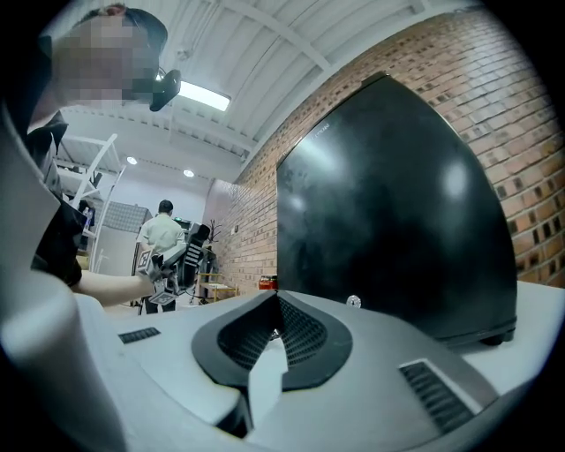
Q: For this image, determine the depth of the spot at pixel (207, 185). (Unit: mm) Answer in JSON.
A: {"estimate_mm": 4240}
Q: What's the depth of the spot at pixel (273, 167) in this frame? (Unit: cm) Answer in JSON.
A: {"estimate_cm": 130.8}
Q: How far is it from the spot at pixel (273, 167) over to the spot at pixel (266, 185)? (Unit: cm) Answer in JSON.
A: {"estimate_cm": 20.6}
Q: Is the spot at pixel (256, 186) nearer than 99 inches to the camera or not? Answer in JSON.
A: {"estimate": true}
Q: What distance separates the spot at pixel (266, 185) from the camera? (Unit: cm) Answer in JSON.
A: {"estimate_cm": 133.8}
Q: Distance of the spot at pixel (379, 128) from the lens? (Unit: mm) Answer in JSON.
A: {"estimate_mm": 165}
